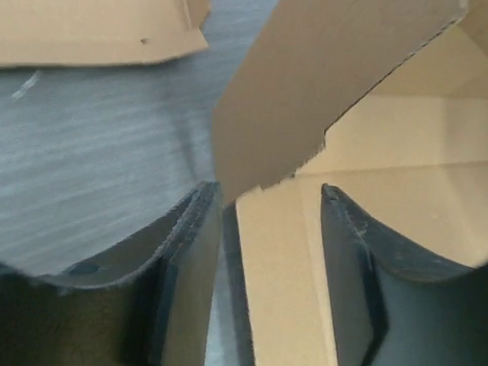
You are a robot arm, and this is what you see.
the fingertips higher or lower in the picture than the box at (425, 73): lower
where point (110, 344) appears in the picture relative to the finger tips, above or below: below
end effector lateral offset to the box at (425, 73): right: 4.2 inches
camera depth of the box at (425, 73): 11.1 inches
